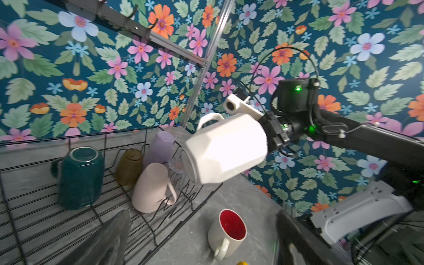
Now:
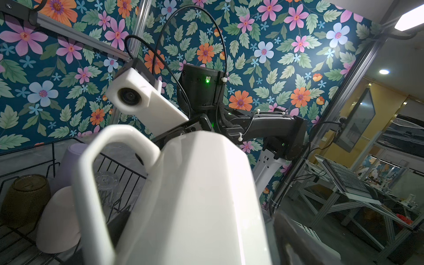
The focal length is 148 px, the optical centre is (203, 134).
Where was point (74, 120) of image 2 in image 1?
[159, 114]
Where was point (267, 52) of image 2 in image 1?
[372, 46]
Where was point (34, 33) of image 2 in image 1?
[146, 46]
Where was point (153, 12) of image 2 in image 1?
[231, 19]
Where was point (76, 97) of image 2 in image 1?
[162, 95]
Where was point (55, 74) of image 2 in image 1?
[153, 77]
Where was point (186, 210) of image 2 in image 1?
moved
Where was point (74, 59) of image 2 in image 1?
[166, 65]
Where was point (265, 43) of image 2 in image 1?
[371, 35]
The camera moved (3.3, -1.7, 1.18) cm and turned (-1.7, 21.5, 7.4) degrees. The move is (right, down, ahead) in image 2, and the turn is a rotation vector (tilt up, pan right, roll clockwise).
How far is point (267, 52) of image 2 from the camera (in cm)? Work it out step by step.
Match in image 1: (372, 46)
Lens distortion: small, but non-square pixels can throw off triangulation
Depth by eye: about 69.5 cm
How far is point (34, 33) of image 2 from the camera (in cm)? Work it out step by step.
Match in image 1: (146, 46)
Lens distortion: small, but non-square pixels can throw off triangulation
Depth by eye: about 43.0 cm
